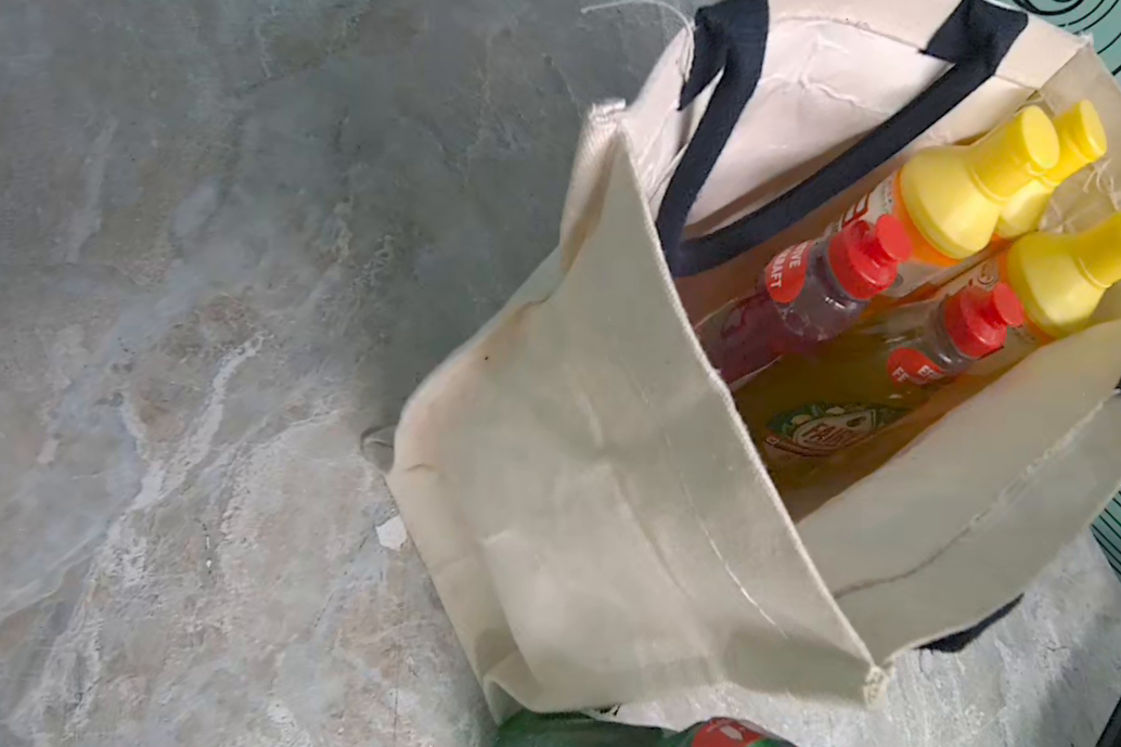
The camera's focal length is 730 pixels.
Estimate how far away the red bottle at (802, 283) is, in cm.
31.1
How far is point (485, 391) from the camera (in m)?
0.273
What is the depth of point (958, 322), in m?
0.339
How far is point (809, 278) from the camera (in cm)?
32.2
